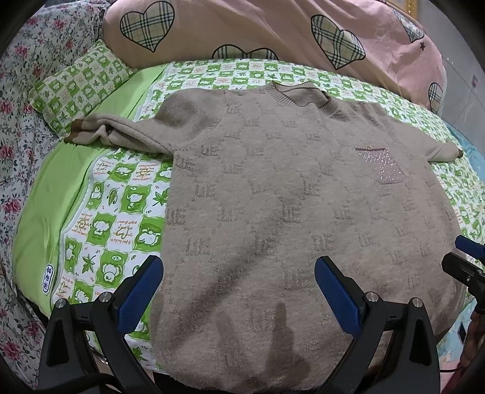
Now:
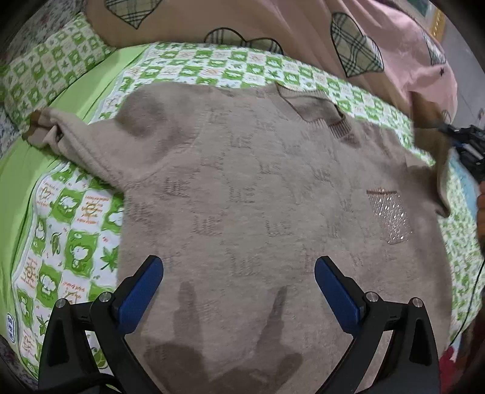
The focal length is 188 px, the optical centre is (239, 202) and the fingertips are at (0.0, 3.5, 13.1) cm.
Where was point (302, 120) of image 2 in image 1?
[296, 106]
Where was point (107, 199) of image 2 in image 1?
[157, 164]
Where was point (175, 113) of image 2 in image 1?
[203, 107]
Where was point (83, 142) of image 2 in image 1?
[136, 129]
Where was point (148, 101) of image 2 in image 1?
[182, 101]
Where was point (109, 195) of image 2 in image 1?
[158, 162]
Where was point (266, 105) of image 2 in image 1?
[267, 98]
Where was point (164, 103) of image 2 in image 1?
[194, 101]
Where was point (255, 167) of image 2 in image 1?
[263, 136]
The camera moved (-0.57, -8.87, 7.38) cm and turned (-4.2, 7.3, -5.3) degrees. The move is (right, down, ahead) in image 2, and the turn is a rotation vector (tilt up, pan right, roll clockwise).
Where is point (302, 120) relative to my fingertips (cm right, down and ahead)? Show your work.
Same point in image 1: (296, 106)
Lens distortion: too large to triangulate
Depth ≈ 27.5 cm
Right of the camera ≈ 10.5 cm
Down from the camera ≈ -13.5 cm
From the fingertips = (right, down, depth) − fingertips = (10.5, -13.5, 27.5) − (0.0, 3.5, 13.1) = (10.5, -17.0, 14.4) cm
Is that point where the fingertips would close? no
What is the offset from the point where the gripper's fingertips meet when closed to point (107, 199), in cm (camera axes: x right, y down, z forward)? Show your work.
Same point in image 1: (157, 164)
Lens distortion: too large to triangulate
Depth ≈ 17.5 cm
Right of the camera ≈ -15.0 cm
Down from the camera ≈ -0.4 cm
From the fingertips = (right, down, depth) − fingertips = (-15.0, -0.4, 17.5) − (0.0, 3.5, 13.1) = (-15.0, -3.9, 4.4) cm
Is that point where the fingertips would close? no
